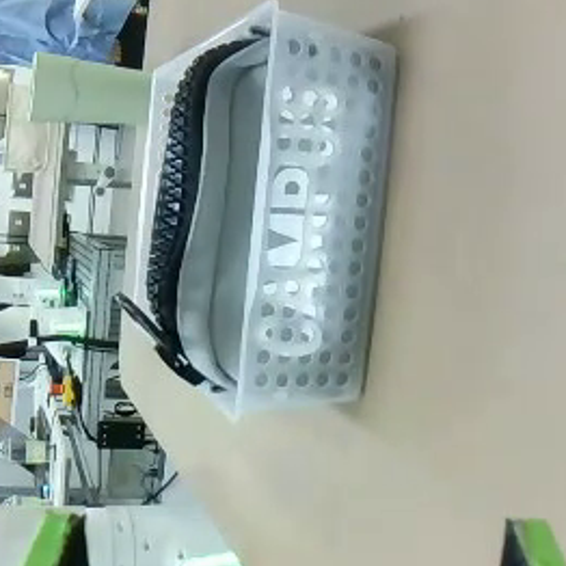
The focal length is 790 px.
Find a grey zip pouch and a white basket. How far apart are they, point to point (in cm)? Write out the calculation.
Grey zip pouch: at (219, 189), depth ~ 41.4 cm
White basket: at (335, 52), depth ~ 38.1 cm
Difference in the image plane ~ 8.8 cm
Depth difference = 41.4 - 38.1 = 3.3 cm
Straight-line distance = sqrt(difference in the image plane**2 + depth difference**2) = sqrt(8.8**2 + 3.3**2) = 9.4 cm
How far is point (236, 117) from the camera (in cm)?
41.3
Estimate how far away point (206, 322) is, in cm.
42.3
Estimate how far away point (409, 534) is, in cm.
41.4
